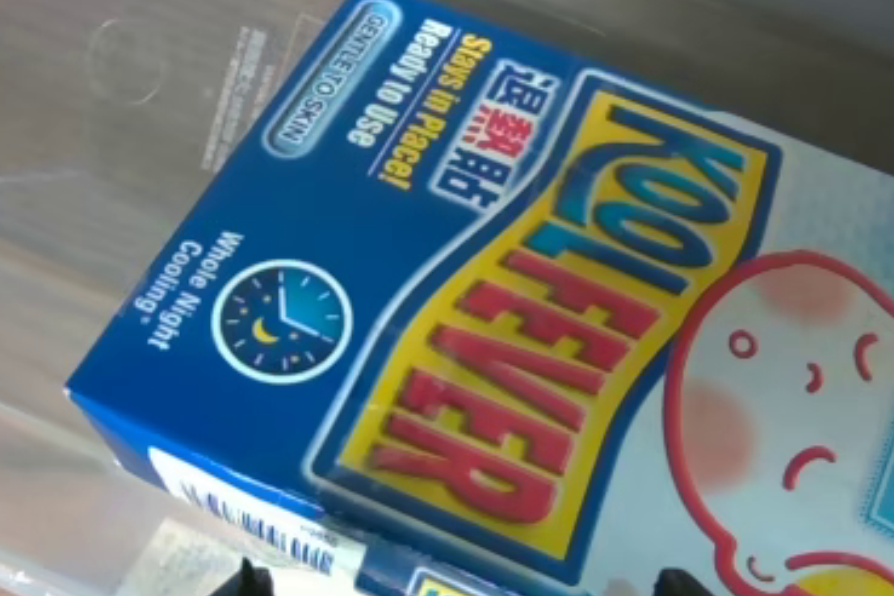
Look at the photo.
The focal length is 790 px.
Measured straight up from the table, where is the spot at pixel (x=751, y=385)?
About 5.0 cm.
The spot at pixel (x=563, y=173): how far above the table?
About 3.4 cm.
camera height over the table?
About 18.5 cm.
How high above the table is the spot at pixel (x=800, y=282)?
About 3.6 cm.
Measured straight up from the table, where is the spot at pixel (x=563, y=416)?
About 6.1 cm.
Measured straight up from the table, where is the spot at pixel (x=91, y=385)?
About 7.5 cm.
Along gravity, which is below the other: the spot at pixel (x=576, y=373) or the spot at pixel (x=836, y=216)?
The spot at pixel (x=836, y=216).
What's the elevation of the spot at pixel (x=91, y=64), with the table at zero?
About 0.0 cm.
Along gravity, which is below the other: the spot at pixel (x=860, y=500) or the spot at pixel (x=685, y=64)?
The spot at pixel (x=685, y=64).
